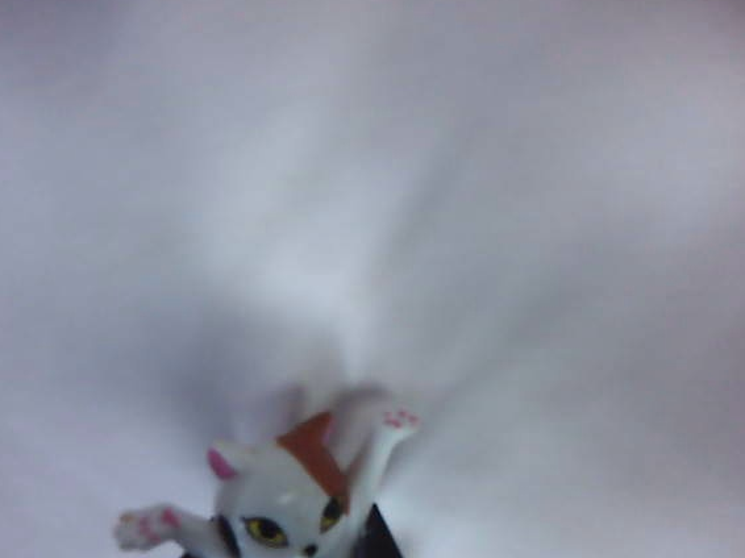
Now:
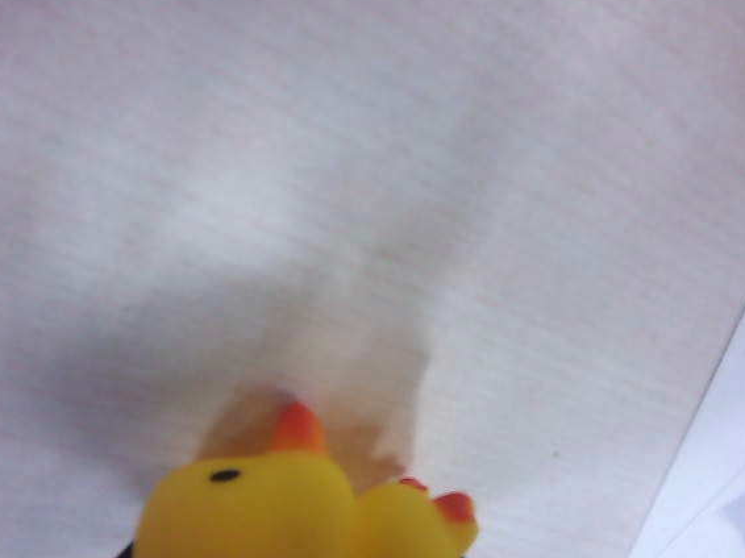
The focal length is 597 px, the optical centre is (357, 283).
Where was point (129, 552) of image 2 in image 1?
on the gripper
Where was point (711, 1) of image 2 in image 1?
out of view
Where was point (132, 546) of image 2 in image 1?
on the gripper
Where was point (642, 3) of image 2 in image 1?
out of view
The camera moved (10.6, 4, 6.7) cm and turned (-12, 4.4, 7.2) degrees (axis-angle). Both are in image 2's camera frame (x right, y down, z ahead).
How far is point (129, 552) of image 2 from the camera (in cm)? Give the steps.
Same point in image 1: it moves with the camera, so can't triangulate
Depth by eye ≈ 8.3 cm
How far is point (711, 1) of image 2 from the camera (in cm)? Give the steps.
Same point in image 1: out of view, so can't triangulate
Depth by eye ≈ 7.1 cm
